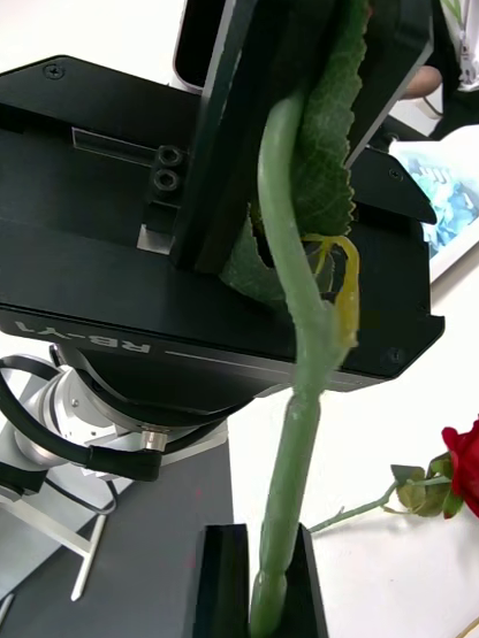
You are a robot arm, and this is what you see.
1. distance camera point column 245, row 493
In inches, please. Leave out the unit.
24.5
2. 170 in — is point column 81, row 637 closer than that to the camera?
yep
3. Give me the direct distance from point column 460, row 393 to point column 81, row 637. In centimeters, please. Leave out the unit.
246.0
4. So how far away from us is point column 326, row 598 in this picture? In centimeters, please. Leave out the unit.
41.2
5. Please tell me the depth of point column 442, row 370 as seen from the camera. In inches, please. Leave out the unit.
19.5
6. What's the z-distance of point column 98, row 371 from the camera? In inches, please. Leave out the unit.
5.2
